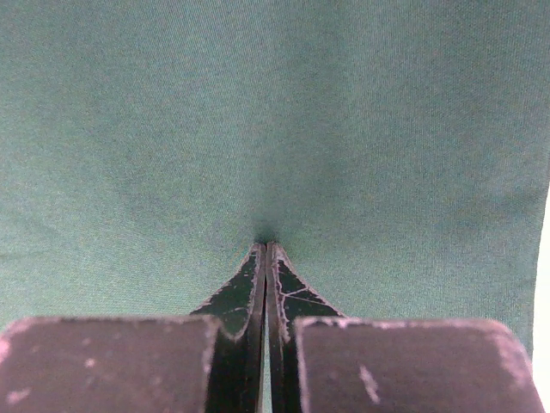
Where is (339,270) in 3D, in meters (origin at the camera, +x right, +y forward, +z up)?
(0.026, 0.149, -0.026)

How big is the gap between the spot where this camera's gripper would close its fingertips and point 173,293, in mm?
50

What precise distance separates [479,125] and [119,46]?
0.387ft

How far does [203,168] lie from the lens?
0.13m

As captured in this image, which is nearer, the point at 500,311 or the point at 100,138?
the point at 100,138

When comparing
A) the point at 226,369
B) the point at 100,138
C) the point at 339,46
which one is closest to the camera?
the point at 226,369

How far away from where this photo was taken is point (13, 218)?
0.15 m

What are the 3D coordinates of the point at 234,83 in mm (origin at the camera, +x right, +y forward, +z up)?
(-13, 119, 39)

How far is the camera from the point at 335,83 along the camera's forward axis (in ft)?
0.38

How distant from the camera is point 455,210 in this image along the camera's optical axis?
0.13 meters

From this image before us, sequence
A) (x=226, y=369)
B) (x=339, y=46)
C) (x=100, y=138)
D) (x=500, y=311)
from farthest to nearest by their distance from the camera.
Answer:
(x=500, y=311) > (x=100, y=138) > (x=339, y=46) > (x=226, y=369)

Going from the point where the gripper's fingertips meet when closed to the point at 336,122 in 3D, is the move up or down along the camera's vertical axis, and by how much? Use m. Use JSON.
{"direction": "up", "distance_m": 0.045}

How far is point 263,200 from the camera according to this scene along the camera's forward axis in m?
0.14

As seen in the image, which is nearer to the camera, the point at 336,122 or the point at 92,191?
the point at 336,122

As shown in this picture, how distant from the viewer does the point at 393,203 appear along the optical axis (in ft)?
0.44

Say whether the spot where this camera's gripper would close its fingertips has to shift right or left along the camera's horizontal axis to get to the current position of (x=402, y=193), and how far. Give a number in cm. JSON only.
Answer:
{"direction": "right", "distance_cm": 4.8}

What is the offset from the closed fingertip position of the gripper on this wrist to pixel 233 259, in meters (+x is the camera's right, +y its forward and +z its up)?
(-0.013, 0.004, -0.004)

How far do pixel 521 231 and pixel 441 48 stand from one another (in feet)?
0.25

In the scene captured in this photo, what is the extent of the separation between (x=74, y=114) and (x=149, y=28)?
41 mm

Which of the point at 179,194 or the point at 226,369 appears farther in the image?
the point at 179,194

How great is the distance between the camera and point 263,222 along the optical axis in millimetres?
143

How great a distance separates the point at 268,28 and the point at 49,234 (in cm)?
12.2

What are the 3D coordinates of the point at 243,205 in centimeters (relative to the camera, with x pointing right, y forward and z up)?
(-1.2, 14.0, 0.0)

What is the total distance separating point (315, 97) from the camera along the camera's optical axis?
119 millimetres

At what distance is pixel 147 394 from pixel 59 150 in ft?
0.43

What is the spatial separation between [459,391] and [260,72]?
0.10 m

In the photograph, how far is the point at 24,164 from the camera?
0.14m
